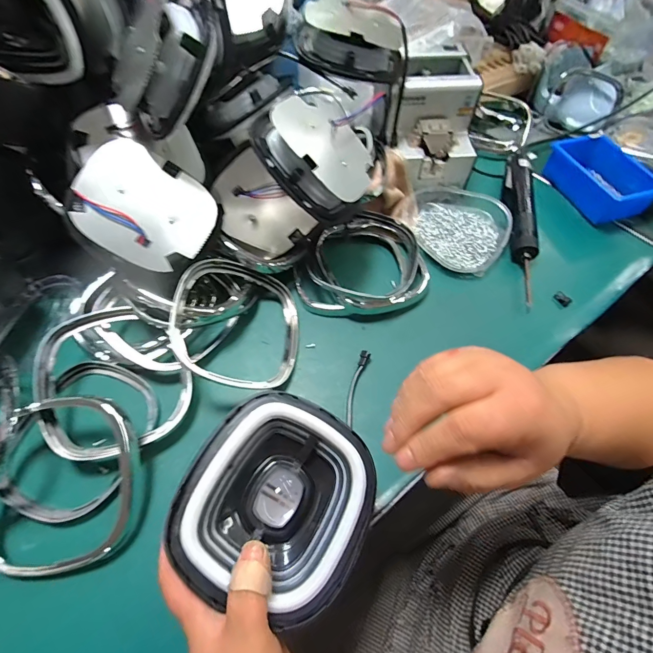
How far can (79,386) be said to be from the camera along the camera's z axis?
0.413 m

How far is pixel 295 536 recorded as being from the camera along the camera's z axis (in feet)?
0.903

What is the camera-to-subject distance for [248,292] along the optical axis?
0.464m

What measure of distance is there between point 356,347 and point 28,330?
15.90 inches

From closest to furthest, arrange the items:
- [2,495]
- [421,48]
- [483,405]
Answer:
1. [483,405]
2. [2,495]
3. [421,48]

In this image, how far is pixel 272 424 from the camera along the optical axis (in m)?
0.296

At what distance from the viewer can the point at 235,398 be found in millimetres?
405

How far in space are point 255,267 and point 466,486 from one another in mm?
342

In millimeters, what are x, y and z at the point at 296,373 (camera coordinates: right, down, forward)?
(-35, 55, 419)

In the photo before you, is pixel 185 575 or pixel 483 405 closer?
pixel 483 405

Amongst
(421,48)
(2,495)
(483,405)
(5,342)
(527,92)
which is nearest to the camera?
(483,405)

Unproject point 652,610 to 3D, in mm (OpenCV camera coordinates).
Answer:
(184, 160, 202)

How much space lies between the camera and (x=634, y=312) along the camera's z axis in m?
1.048

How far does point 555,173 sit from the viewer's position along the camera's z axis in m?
0.574

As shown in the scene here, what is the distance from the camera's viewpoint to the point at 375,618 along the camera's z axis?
18.21 inches

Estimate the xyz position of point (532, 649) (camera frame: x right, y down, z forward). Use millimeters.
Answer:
(138, 217, 240)

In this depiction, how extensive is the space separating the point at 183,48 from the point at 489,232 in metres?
0.428

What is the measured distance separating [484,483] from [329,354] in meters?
0.251

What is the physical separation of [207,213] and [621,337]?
1326 millimetres

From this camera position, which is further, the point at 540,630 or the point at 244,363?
the point at 244,363

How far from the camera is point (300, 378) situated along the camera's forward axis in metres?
0.416

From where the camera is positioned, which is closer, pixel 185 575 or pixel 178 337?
pixel 185 575

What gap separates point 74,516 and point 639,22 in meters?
1.355
